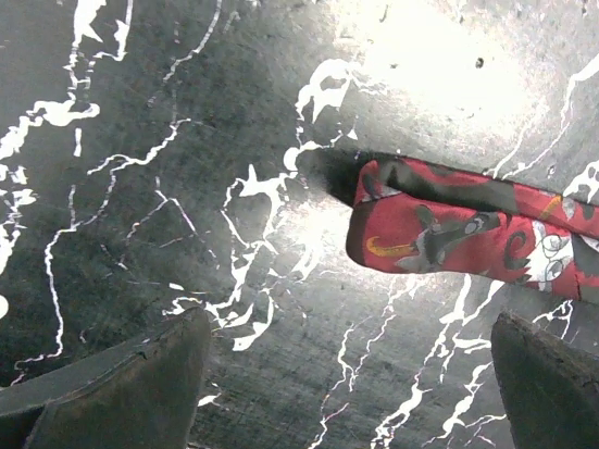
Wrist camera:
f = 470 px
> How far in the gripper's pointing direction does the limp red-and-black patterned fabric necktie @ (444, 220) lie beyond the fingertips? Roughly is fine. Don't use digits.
forty-seven millimetres
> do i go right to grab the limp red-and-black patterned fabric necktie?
yes
